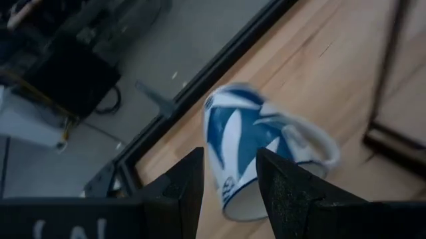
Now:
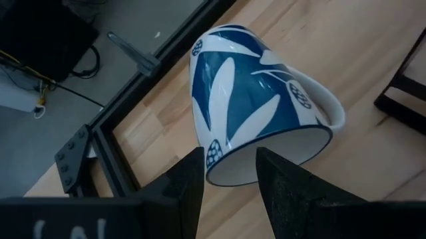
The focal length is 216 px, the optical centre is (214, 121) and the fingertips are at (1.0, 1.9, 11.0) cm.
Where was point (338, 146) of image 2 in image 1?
[334, 179]
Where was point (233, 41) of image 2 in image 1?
[238, 98]
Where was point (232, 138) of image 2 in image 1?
[243, 175]
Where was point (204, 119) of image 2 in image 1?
[218, 159]
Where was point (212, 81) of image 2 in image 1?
[223, 129]
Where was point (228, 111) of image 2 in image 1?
[238, 153]
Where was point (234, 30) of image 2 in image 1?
[238, 90]
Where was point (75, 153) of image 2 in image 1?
[102, 185]
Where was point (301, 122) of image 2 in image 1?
[296, 159]
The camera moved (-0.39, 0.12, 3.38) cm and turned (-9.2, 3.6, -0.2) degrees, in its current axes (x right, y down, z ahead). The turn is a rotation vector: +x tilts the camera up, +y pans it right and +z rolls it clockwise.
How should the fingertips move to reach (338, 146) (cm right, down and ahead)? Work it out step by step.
Match in image 1: (334, 179)
Lens distortion: small
Corrected for the turn = (334, 179) rotated by (9.2, -3.6, 0.2) degrees = (314, 142)
Disparity in x = 314 - 338 = -24 px
Pixels from centre = 314 - 214 = 100 px
Depth = (focal length * move right - pixels from centre * move ahead) / disparity = (216 * (-0.39) - 100 * 3.38) / (-24) = (-84.24 - 338) / (-24) = -422.24 / (-24) = 17.6 cm
Right of the camera = (x - centre x) * depth / focal length = (338 - 214) * 17.6 / 216 = 10.1 cm
Down from the camera = (y - centre y) * depth / focal length = (146 - 121) * 17.6 / 216 = 2.0 cm
From the fingertips = (right, down, depth) - fingertips = (10.1, 2.0, 17.6) - (1.0, 1.9, 11.0) = (9.1, 0.1, 6.6) cm
Between the fingers? no
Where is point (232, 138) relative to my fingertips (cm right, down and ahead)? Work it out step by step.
Match in image 1: (243, 175)
Lens distortion: small
Corrected for the turn = (243, 175) rotated by (9.2, -3.6, 0.2) degrees = (229, 139)
Disparity in x = 229 - 232 = -3 px, too small to triangulate
Depth by eye: about 11.6 cm
Right of the camera = (x - centre x) * depth / focal length = (232 - 214) * 11.6 / 216 = 1.0 cm
Down from the camera = (y - centre y) * depth / focal length = (138 - 121) * 11.6 / 216 = 0.9 cm
From the fingertips = (right, down, depth) - fingertips = (1.0, 0.9, 11.6) - (1.0, 1.9, 11.0) = (0.0, -1.0, 0.6) cm
Between the fingers? maybe
